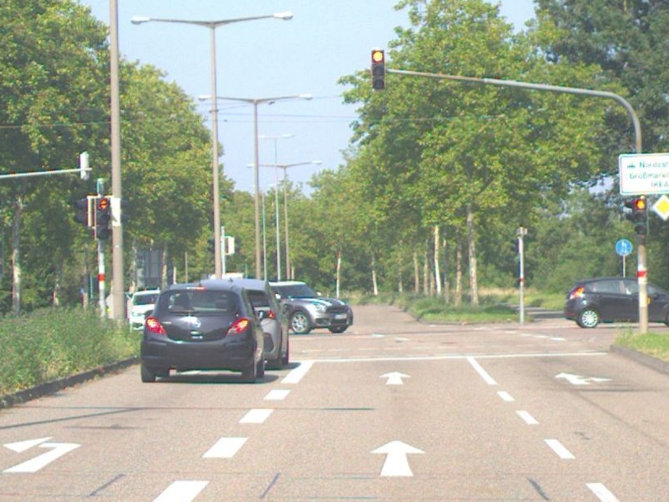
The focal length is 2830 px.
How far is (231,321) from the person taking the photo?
4118cm

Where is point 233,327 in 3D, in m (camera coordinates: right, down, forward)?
(-1.48, 1.11, 41.09)

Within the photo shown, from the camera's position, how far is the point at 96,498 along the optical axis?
63.8 ft

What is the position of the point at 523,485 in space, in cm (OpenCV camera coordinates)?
(139, 171, 2075)

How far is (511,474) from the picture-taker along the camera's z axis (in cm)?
2197

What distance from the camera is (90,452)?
79.9 feet

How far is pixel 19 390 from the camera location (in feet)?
106

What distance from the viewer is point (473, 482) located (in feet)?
69.0

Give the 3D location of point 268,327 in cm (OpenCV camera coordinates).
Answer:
(-96, 111, 4118)

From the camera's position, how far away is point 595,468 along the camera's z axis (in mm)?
22609

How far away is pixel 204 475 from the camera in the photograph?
21.3 meters

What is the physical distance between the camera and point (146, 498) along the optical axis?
19.4m
